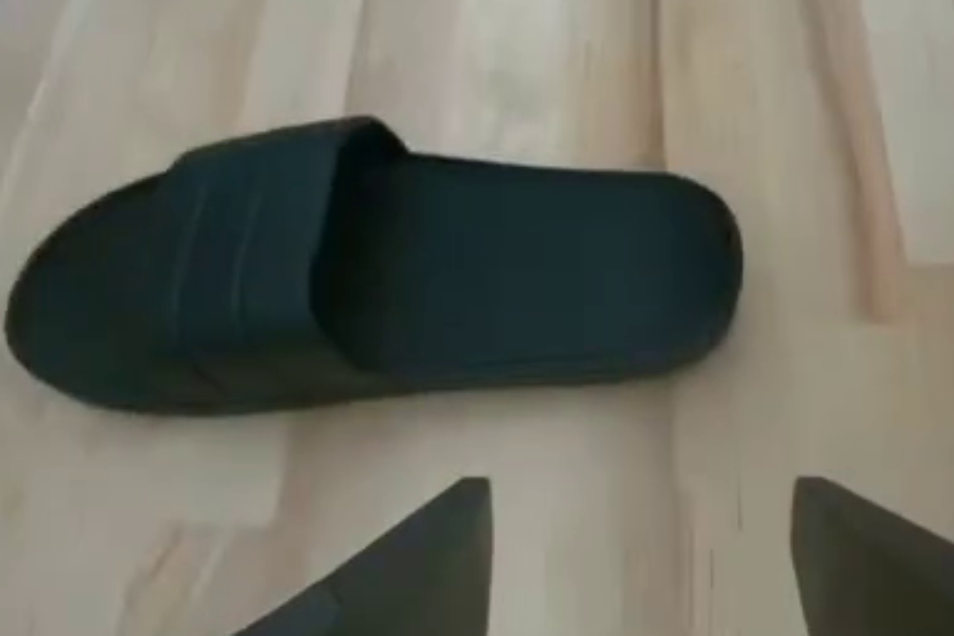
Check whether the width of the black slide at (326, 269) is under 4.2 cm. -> no
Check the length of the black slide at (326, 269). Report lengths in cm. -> 26 cm
